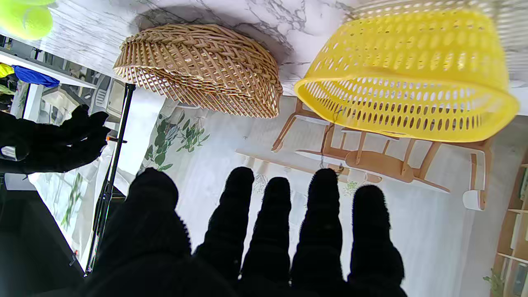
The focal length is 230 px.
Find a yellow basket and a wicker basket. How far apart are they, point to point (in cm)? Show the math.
Yellow basket: pixel (406, 78), depth: about 13.9 cm
Wicker basket: pixel (196, 63), depth: about 25.8 cm
Offset across the image: about 17.3 cm
Depth offset = 25.8 - 13.9 = 11.9 cm
Total distance = sqrt(offset across the image^2 + depth offset^2) = sqrt(17.3^2 + 11.9^2) = 21.0 cm
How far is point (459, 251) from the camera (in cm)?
54.1
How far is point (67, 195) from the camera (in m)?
1.687
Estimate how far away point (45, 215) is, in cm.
296.8
